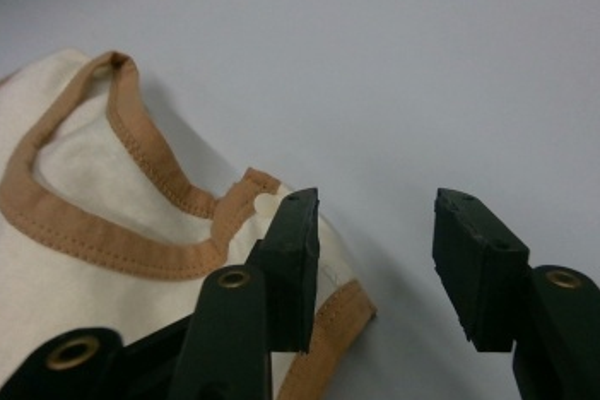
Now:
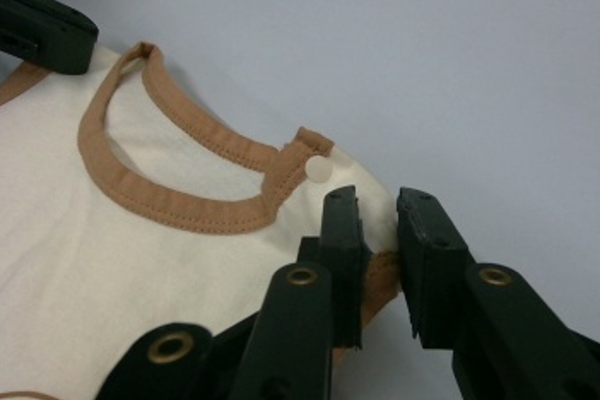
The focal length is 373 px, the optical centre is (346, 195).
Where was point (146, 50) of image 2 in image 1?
[117, 61]
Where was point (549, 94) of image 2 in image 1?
[565, 105]
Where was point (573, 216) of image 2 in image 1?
[599, 246]
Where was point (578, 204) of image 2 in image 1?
out of view
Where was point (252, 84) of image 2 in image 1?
[235, 96]
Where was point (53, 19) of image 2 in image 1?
moved
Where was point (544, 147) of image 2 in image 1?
[562, 166]
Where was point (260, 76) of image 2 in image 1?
[244, 86]
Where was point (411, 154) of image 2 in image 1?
[413, 175]
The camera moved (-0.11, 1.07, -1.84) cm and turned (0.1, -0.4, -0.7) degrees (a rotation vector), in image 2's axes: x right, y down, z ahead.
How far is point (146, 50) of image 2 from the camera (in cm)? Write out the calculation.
Same point in image 1: (117, 61)
Lens distortion: small
Without the rotation = (117, 61) rotated by (-0.1, 0.4, 0.7) degrees = (122, 60)
Disparity in x = 122 − 146 = -24 px
Pixels from centre = 122 − 346 = -224 px
Depth = (focal length × move right − pixels from centre × move ahead) / disparity = (373 × (-0.11) − (-224) × (-1.84)) / (-24) = (-41.03 − 412.16) / (-24) = -453.19 / (-24) = 18.9 cm
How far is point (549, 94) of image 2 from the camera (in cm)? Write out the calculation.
Same point in image 1: (565, 105)
Lens distortion: small
Without the rotation = (565, 105) rotated by (-0.1, 0.4, 0.7) degrees = (570, 108)
Disparity in x = 570 − 549 = 21 px
Pixels from centre = 570 − 346 = 224 px
Depth = (focal length × move right − pixels from centre × move ahead) / disparity = (373 × (-0.11) − 224 × (-1.84)) / 21 = (-41.03 − (-412.16)) / 21 = 371.13 / 21 = 17.7 cm
